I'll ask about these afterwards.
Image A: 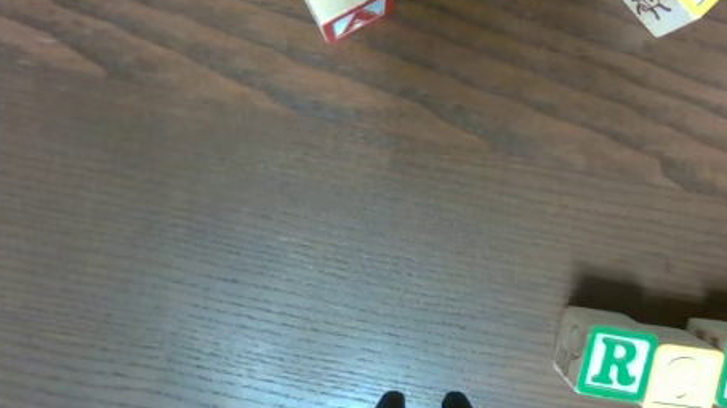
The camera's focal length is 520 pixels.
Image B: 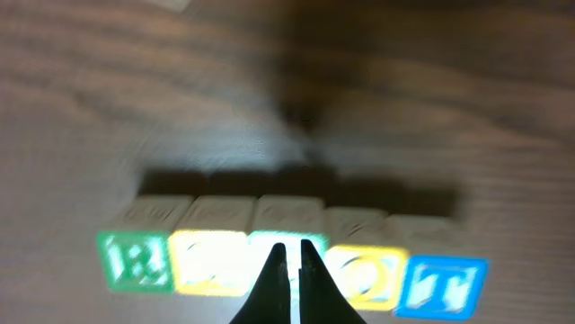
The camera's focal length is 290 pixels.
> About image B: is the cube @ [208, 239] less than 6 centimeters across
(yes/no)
yes
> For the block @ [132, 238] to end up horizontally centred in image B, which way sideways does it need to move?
right
